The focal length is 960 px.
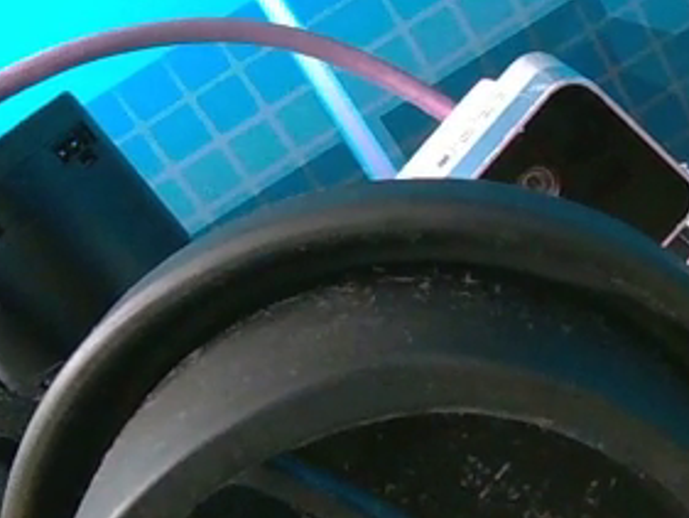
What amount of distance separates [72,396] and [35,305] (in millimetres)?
132

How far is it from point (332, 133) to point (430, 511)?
1.942ft

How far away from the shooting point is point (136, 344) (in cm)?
9.6

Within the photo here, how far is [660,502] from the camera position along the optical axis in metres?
0.08

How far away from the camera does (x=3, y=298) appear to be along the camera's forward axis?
223mm

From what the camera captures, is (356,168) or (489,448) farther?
(356,168)

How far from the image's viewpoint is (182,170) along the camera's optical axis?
2.210 ft

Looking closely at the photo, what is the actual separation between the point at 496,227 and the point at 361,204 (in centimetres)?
1.2

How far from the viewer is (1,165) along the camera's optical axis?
0.717 feet

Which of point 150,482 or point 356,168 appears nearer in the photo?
point 150,482

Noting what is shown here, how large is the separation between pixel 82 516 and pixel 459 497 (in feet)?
0.11

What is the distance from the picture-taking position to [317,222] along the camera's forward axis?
0.09m

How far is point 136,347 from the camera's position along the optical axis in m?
0.10

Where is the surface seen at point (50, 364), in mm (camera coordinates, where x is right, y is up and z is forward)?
(-65, -23, 229)

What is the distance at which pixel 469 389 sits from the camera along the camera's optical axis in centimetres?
7.8

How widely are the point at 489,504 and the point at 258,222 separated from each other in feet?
0.11

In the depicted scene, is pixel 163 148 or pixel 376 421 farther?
pixel 163 148

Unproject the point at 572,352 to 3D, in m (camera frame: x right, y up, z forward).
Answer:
(0.020, -0.008, 0.081)

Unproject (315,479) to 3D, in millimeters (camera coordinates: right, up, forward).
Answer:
(-2, -19, 87)

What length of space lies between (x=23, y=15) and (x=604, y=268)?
24.21 inches

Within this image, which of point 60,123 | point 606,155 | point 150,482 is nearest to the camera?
point 150,482

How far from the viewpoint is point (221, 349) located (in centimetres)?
9.0

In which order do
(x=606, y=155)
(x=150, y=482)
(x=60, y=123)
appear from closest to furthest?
(x=150, y=482) < (x=606, y=155) < (x=60, y=123)
